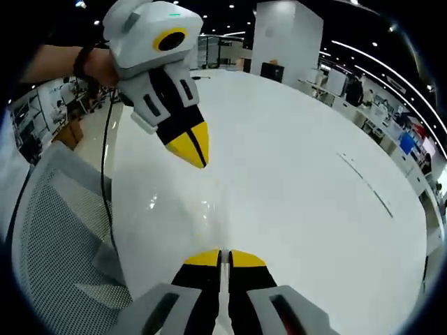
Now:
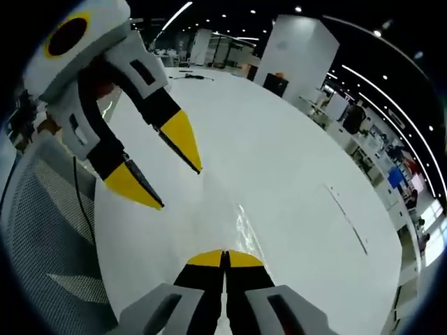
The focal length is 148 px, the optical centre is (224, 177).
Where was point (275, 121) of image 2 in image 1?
[278, 104]
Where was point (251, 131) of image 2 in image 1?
[255, 115]
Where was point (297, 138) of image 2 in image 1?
[303, 115]
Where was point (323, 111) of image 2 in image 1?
[324, 89]
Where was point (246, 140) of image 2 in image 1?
[252, 123]
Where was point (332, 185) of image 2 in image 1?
[345, 152]
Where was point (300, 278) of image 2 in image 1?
[331, 245]
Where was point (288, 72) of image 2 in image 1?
[281, 58]
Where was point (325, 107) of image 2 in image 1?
[325, 84]
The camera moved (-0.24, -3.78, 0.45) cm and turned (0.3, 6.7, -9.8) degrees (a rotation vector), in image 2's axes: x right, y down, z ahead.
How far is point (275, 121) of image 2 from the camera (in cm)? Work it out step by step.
Same point in image 1: (278, 104)
Lens distortion: too large to triangulate
Depth ≈ 60.4 cm
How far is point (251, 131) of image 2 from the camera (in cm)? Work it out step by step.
Same point in image 1: (255, 115)
Lens distortion: too large to triangulate
Depth ≈ 46.9 cm
